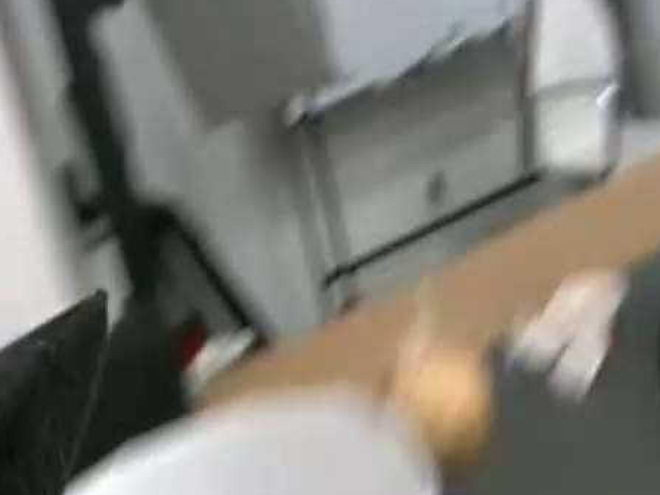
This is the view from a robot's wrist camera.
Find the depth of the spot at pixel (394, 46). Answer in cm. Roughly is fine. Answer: 303 cm.
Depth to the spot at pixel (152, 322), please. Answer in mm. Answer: 670 mm.
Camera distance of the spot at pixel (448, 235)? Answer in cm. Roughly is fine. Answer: 336 cm.
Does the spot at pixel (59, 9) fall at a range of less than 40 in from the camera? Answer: Yes.
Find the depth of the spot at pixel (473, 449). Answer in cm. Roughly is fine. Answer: 47 cm.
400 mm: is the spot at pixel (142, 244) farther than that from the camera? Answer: Yes.
